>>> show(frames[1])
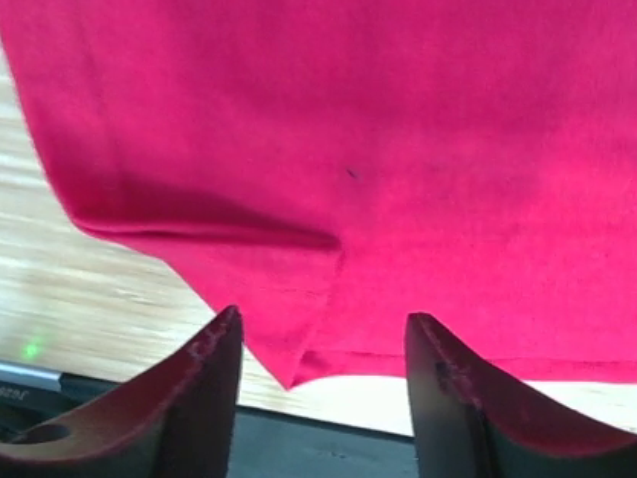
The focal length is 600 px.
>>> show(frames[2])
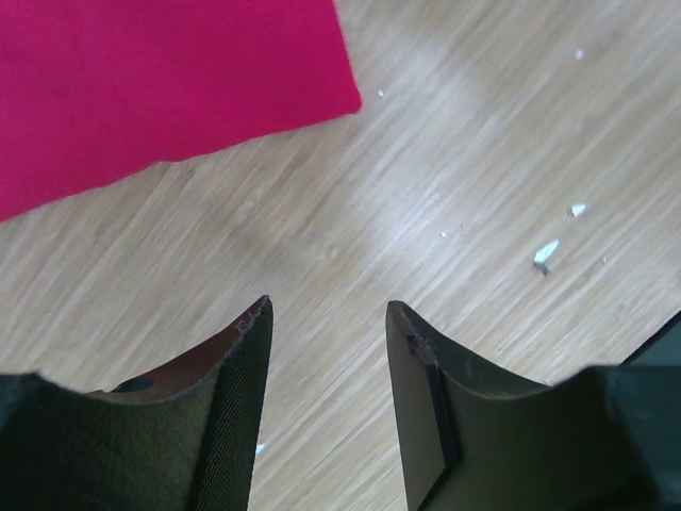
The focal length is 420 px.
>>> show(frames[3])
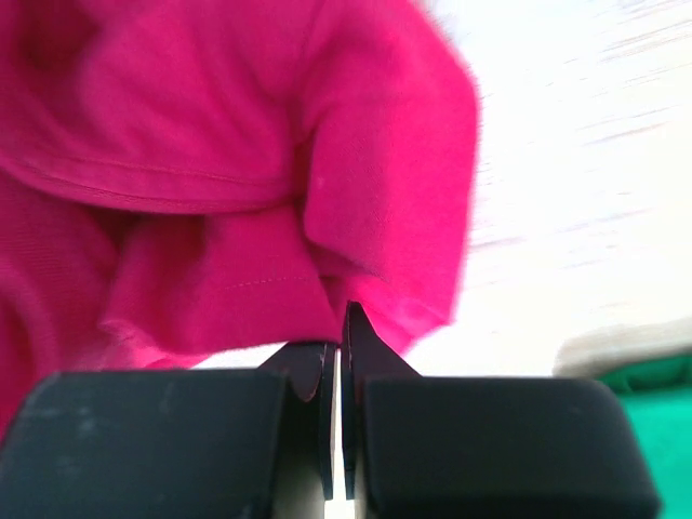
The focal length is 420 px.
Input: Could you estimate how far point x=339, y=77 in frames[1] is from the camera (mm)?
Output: 159 mm
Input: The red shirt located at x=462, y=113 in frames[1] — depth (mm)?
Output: 158 mm
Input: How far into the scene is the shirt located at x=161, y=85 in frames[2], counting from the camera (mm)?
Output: 190 mm
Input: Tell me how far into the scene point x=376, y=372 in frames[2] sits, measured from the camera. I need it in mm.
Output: 256 mm
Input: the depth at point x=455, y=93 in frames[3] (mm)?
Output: 121 mm
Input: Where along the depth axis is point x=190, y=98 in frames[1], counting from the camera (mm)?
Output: 169 mm
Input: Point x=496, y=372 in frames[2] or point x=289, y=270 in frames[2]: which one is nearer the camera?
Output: Point x=496, y=372 in frames[2]
